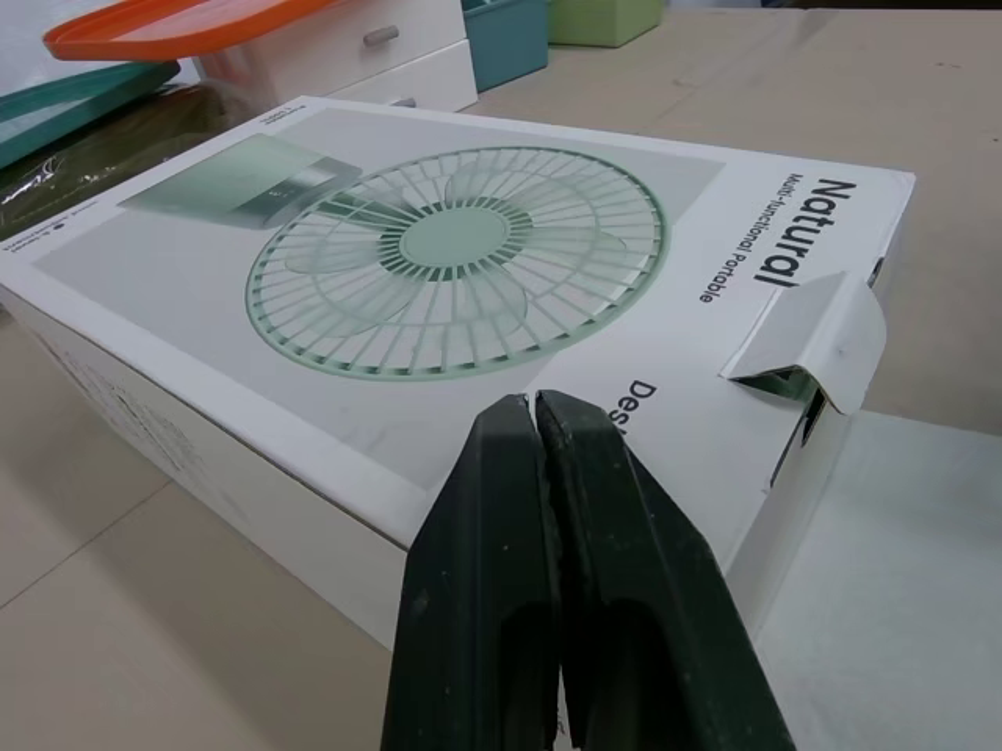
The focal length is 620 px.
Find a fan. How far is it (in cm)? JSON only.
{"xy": [454, 265], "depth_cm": 14.7}
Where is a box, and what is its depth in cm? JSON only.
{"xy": [293, 309], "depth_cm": 14.4}
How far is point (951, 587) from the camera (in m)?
0.149
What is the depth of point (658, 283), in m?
0.132
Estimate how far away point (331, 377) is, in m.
0.123
